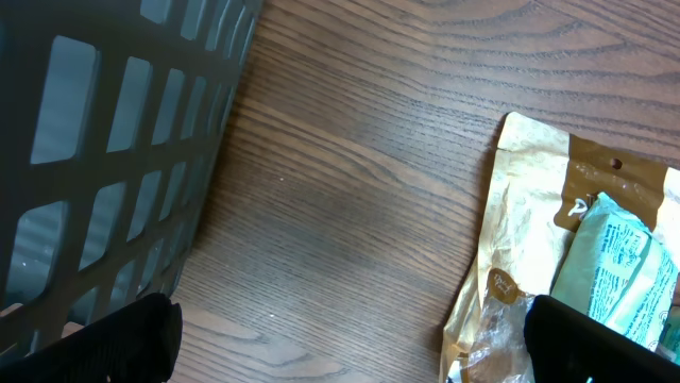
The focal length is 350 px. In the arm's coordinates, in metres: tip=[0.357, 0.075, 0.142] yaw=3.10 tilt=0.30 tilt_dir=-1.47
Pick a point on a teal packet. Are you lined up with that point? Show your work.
Teal packet: at (614, 282)
Where the gripper would land: (349, 205)
Error right in the picture: about 0.150 m
Error up in the picture: about -0.032 m
Picture right, in the arm's axes = (cos(yaw), sin(yaw)) = (cos(3.10), sin(3.10)) = (-0.999, 0.042)
Picture up, in the arm's axes = (-sin(yaw), cos(yaw)) = (-0.042, -0.999)
Move = error right * picture right + error up * picture up = 0.150 * (-0.999, 0.042) + (-0.032) * (-0.042, -0.999) = (-0.149, 0.038) m
Goal = tip + move = (0.357, 0.075) + (-0.149, 0.038) = (0.208, 0.113) m
Length of the move = sqrt((-0.149)^2 + 0.038^2) = 0.154 m
Lined up (within 0.02 m)? 0.154 >= 0.02, so no
